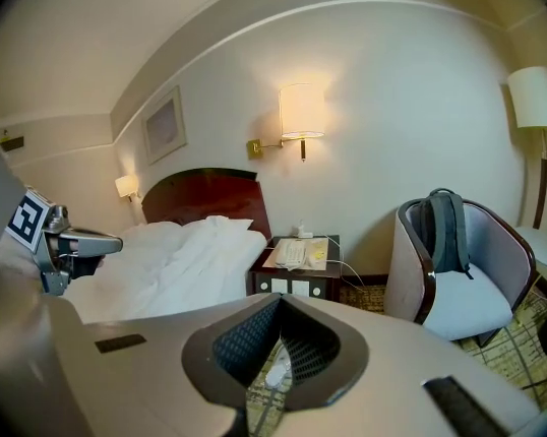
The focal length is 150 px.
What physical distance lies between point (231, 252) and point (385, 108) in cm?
129.6

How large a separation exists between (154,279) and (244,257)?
52.2 centimetres

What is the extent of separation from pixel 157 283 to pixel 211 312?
82.6 cm

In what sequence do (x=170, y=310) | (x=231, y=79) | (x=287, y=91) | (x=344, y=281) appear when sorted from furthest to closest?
(x=344, y=281), (x=231, y=79), (x=287, y=91), (x=170, y=310)

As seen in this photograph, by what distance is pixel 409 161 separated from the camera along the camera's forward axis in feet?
2.393

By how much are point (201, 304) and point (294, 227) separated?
81.2cm

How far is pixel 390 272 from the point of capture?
826 millimetres

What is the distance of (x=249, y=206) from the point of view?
4.018 ft

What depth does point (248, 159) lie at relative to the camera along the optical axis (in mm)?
1099

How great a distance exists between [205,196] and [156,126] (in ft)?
3.512

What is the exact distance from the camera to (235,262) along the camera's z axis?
0.853 meters

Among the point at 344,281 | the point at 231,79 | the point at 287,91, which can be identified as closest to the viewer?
the point at 287,91

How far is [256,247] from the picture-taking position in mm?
1080

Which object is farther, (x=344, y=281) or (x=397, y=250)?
(x=344, y=281)

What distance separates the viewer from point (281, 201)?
44.61 inches

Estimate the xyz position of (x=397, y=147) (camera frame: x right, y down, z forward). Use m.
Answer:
(0.755, -0.433, 0.734)

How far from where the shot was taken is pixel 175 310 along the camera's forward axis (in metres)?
0.507

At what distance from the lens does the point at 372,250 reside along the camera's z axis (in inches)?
40.02

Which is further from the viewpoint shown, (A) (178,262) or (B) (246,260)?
(B) (246,260)

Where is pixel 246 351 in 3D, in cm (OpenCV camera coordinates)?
(-1.5, 7.0, 6.6)

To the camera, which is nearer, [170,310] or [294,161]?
[170,310]

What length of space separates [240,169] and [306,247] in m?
0.764

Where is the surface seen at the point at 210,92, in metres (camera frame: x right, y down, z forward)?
(-0.517, -1.021, 0.998)
